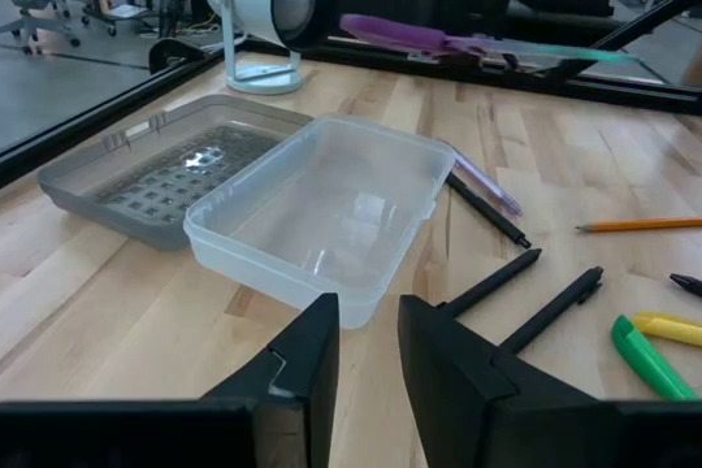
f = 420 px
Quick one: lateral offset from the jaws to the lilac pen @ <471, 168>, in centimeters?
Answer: Right 12.5 cm
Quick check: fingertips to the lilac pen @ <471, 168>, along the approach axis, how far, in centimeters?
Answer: 31.3 cm
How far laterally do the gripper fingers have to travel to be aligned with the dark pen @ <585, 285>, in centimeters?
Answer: Right 16.4 cm
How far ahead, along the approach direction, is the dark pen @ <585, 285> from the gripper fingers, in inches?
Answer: 6.4 in
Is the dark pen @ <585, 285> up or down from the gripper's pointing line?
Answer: Down
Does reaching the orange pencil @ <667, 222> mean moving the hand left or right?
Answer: Right
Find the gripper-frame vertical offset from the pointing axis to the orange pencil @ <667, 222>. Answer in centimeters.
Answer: Down 5.6 cm
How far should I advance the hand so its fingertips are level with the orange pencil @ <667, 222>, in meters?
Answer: 0.250 m
